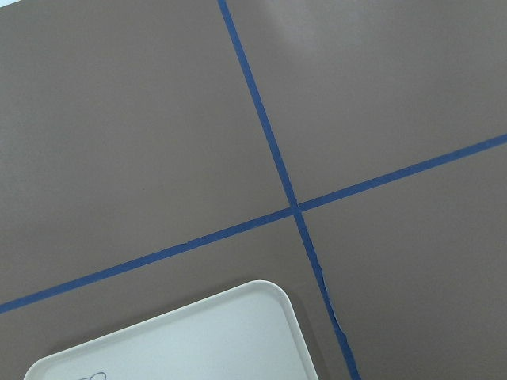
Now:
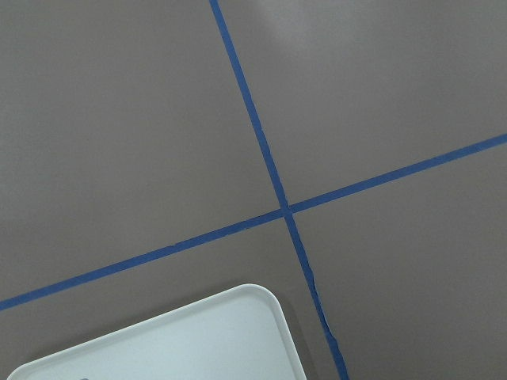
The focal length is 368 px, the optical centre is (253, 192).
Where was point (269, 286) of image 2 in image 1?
[279, 282]
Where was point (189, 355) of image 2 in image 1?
[202, 350]
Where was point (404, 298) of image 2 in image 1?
[412, 294]
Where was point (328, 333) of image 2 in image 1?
[337, 329]
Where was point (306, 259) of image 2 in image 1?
[315, 256]
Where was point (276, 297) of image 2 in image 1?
[285, 293]
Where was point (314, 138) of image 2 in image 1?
[323, 138]
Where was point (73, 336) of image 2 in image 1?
[90, 331]
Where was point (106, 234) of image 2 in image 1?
[121, 233]
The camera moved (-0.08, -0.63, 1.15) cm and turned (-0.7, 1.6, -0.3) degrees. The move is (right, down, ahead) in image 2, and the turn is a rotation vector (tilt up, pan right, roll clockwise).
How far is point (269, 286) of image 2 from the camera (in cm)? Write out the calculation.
In image 1: (279, 282)
Lens distortion: small
Corrected for the turn = (279, 282) rotated by (0.7, -1.6, 0.3) degrees = (268, 277)
Parallax in y = 277 - 286 = -9 px, too small to triangulate
Depth by eye ≈ 40.2 cm
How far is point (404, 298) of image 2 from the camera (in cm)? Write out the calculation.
In image 1: (412, 294)
Lens distortion: small
Corrected for the turn = (412, 294) rotated by (0.7, -1.6, 0.3) degrees = (399, 289)
Parallax in y = 289 - 298 = -9 px, too small to triangulate
Depth by eye ≈ 39.3 cm
